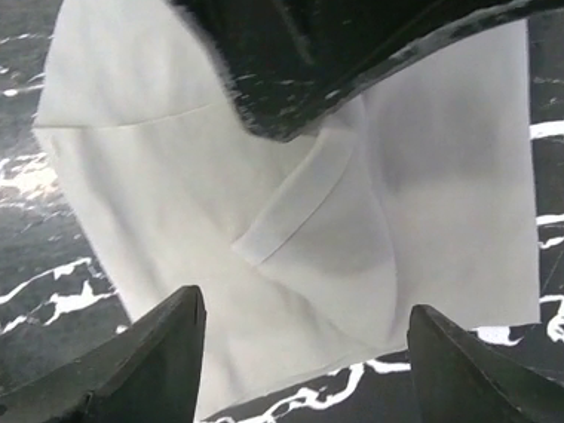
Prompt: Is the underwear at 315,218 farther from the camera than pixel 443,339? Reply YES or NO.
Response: YES

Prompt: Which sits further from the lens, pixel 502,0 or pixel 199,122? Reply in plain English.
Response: Pixel 199,122 sits farther back.

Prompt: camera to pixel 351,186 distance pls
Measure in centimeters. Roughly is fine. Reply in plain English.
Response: Its depth is about 22 cm.

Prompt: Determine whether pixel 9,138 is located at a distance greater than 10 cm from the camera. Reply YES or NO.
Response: YES

